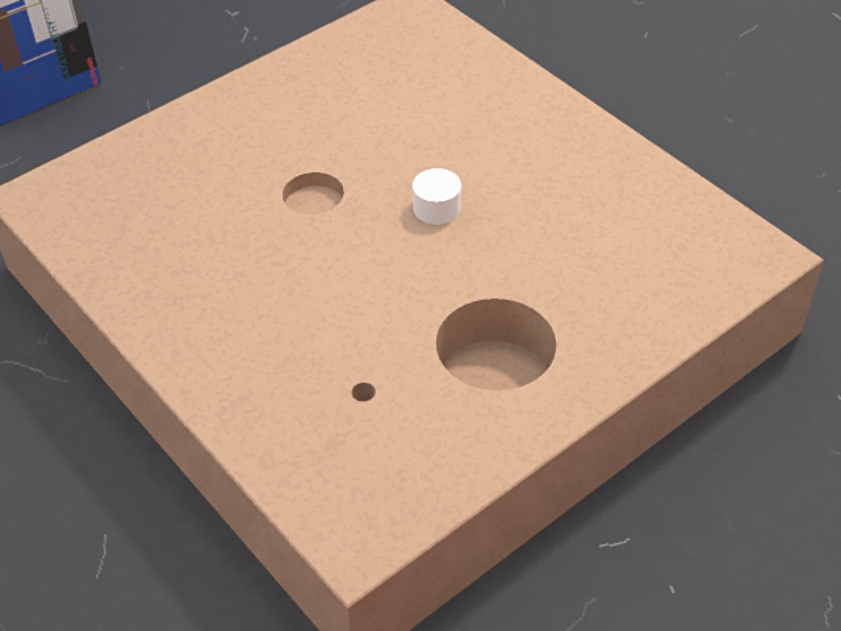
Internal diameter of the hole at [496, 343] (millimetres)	34
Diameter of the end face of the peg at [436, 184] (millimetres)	14
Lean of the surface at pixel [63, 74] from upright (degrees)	0
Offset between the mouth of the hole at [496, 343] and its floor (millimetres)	19
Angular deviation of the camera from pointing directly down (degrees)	42
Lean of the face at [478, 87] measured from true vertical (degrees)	90
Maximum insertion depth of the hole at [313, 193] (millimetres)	6
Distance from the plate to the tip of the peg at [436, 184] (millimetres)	10
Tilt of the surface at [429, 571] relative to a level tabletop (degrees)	90
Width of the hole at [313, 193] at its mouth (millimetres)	19
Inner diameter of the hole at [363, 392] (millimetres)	7
